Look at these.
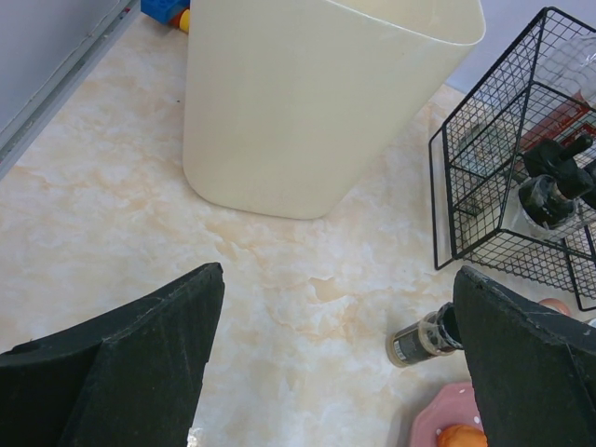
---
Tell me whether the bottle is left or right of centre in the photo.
right

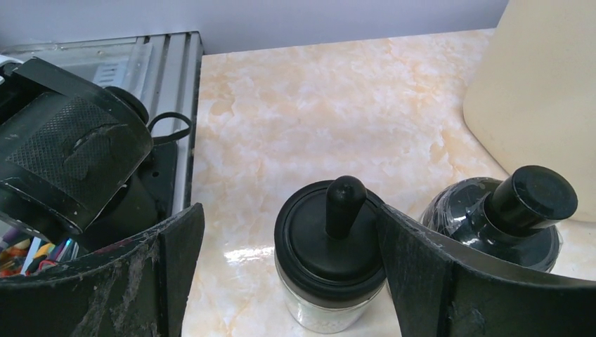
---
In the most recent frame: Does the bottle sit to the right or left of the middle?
right

